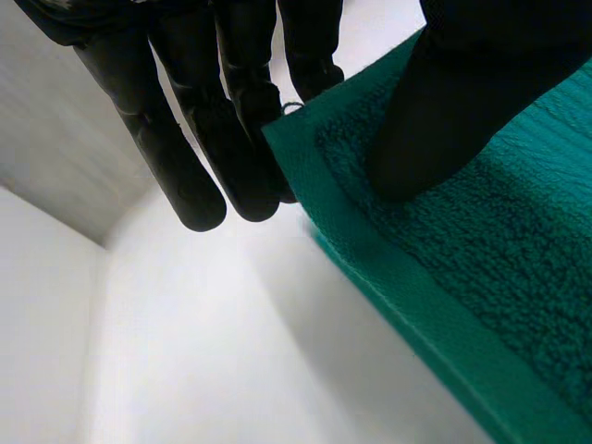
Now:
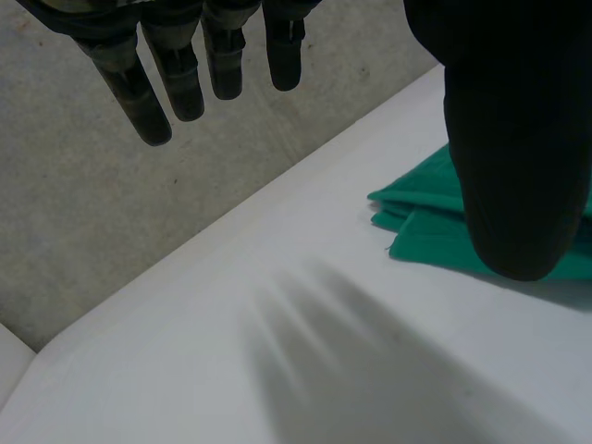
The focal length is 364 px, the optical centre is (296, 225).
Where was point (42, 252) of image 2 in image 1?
[86, 152]
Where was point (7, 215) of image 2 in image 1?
[40, 114]
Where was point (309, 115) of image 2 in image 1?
out of view
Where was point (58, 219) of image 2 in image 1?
[94, 114]
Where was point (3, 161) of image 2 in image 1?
[16, 50]
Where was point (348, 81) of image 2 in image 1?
out of view
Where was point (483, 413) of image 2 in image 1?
out of view
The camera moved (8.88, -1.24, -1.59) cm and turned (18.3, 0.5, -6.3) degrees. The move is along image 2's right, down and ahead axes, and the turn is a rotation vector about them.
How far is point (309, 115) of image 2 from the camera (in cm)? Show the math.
Same point in image 1: out of view, so can't triangulate
Estimated depth ≈ 70.0 cm
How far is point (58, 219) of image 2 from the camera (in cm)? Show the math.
Same point in image 1: (94, 114)
Lens distortion: small
With the camera's turn undone = (94, 114) rotated by (-18.3, -0.5, 6.3) degrees = (107, 213)
Parallax in x = 107 − 58 = 49 px
Pixels from centre = 107 − 296 = -189 px
Depth = (focal length × move right − pixels from centre × move ahead) / parallax = (364 × 8.88 − (-189) × (-1.59)) / 49 = (3232.32 − 300.51) / 49 = 2931.81 / 49 = 59.8 cm
